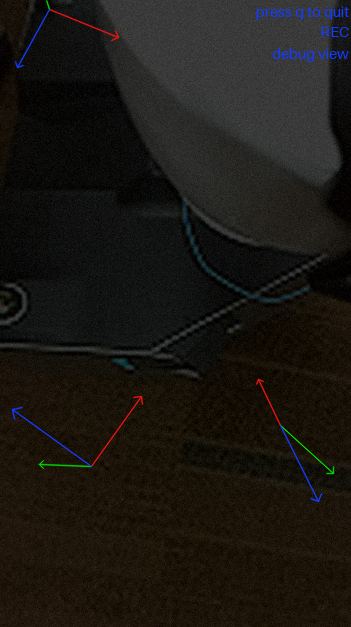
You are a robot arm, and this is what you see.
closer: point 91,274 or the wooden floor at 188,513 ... Point 91,274.
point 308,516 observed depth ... 667 millimeters.
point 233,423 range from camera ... 691 millimeters.
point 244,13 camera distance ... 135 millimeters.
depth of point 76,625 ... 599 millimeters.
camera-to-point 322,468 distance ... 688 millimeters.
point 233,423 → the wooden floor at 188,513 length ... 189 millimeters.
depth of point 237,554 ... 643 millimeters.
